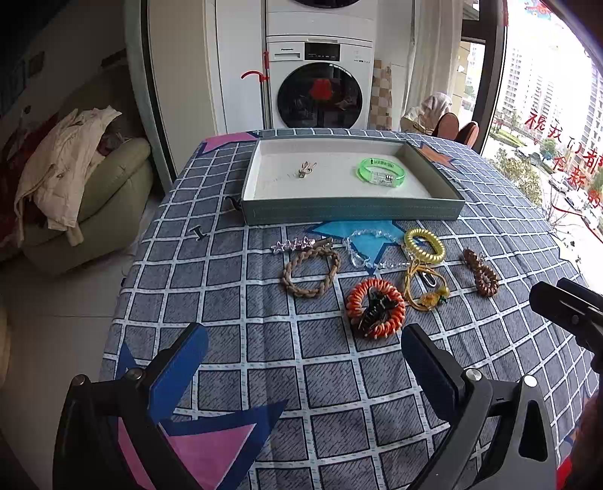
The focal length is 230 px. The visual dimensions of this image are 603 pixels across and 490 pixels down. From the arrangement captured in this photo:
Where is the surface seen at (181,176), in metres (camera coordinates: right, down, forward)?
(-0.223, -0.148, 0.364)

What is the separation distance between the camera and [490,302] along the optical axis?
0.627 ft

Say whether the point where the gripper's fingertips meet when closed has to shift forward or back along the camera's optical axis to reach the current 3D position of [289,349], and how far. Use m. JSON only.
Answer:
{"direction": "forward", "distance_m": 0.040}

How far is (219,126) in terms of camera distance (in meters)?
0.98

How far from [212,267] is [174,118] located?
3.311 feet

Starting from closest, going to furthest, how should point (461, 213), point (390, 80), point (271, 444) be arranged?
1. point (271, 444)
2. point (461, 213)
3. point (390, 80)

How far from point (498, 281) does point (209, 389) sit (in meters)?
0.31

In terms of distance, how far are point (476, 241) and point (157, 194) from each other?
1.50m

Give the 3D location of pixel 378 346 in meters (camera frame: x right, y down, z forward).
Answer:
(0.060, 0.072, 0.172)

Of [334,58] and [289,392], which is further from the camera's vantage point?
[334,58]

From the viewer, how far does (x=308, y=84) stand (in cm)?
102.1

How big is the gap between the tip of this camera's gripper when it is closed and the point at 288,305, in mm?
70

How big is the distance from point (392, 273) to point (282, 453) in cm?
18.8

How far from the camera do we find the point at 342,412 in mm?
137

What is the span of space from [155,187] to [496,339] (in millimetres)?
1556

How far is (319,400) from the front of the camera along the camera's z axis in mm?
143

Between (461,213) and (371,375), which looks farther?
(461,213)

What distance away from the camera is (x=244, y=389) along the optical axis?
14.9cm

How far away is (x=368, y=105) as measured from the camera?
3.826ft

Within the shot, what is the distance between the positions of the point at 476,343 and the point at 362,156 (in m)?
0.36

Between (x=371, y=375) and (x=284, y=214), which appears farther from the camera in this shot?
(x=284, y=214)

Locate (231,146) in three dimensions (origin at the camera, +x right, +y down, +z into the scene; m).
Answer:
(-0.159, -0.242, 0.449)

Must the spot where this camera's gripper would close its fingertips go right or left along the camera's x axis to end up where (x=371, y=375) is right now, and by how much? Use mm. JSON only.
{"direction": "right", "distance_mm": 52}

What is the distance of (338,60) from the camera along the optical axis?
92.6 cm

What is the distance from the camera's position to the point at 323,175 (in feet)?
1.11

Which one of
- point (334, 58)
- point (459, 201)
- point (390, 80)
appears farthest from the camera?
point (390, 80)

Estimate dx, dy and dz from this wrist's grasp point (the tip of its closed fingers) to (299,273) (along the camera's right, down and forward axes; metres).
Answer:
(-0.004, -0.020, 0.092)
